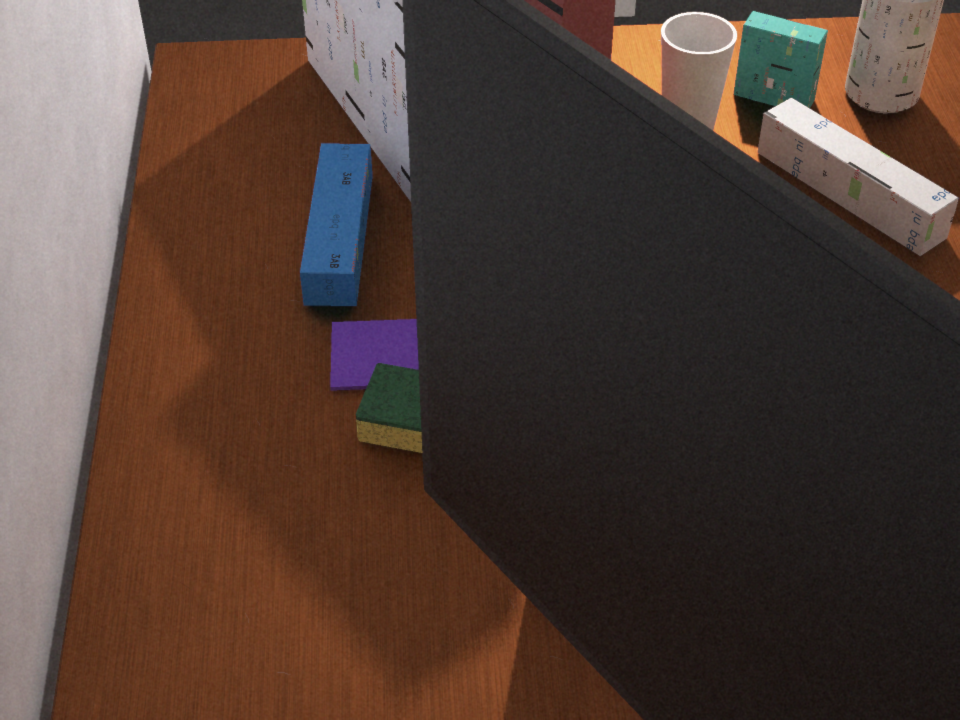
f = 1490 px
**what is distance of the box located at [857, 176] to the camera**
Approx. 4.2 ft.

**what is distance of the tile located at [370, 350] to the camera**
Approx. 3.9 ft.

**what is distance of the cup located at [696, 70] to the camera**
Approx. 4.3 ft.

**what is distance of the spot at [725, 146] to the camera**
Approx. 1.8 ft.

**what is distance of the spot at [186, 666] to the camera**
Approx. 3.2 ft.

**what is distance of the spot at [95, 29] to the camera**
Approx. 4.1 ft.

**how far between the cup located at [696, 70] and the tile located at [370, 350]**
Approx. 1.3 ft.

